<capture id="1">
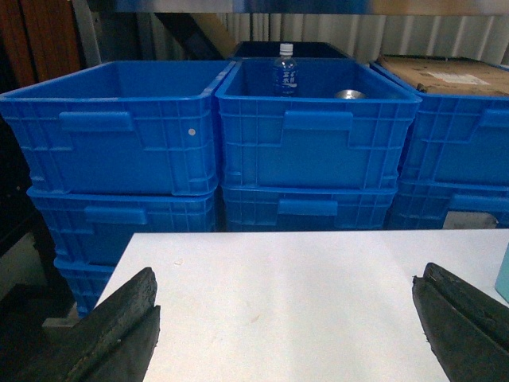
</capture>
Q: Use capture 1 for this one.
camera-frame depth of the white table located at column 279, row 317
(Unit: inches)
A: 15.4
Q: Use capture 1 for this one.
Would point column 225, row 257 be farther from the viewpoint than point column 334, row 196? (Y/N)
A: N
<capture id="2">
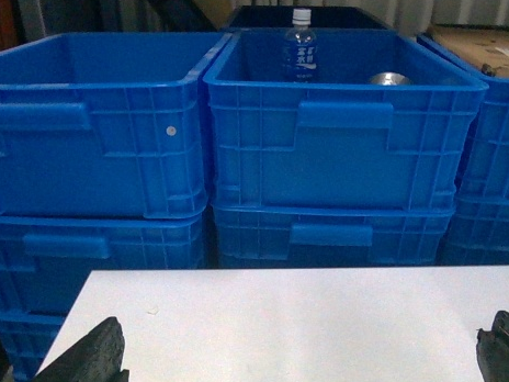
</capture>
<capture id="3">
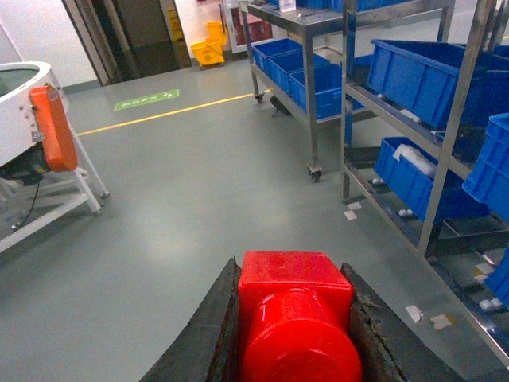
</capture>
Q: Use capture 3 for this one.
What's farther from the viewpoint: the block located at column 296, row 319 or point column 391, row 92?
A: point column 391, row 92
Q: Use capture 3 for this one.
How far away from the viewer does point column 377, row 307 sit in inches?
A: 2.9
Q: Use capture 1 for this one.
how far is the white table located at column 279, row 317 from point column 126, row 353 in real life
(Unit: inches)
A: 13.1
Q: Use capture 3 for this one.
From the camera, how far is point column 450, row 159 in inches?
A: 33.8
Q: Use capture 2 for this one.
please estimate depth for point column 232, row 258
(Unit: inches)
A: 23.9
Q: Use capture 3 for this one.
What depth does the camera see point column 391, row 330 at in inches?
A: 2.7
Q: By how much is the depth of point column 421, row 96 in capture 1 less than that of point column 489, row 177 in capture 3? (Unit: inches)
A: 4.7
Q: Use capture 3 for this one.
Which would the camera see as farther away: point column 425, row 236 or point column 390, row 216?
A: point column 390, row 216
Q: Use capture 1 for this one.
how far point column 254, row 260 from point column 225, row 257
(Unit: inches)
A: 1.7
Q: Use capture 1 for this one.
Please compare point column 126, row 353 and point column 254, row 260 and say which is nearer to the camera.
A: point column 126, row 353
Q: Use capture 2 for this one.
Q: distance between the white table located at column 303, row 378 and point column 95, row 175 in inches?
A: 12.5
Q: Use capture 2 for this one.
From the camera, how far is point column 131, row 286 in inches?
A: 20.1
